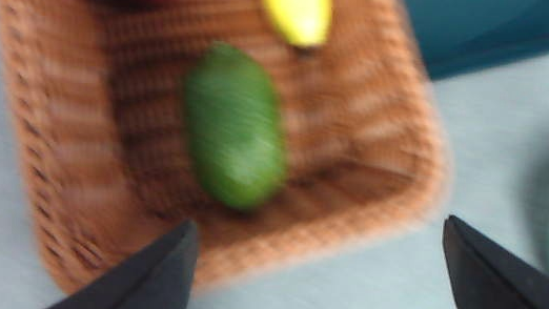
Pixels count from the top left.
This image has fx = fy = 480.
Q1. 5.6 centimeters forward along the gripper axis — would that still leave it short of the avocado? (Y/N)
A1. Y

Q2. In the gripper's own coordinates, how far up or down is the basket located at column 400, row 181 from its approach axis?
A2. 5.2 centimeters down

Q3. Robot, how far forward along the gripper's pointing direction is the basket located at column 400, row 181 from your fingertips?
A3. 12.4 centimeters

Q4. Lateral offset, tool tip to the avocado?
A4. 4.4 centimeters left

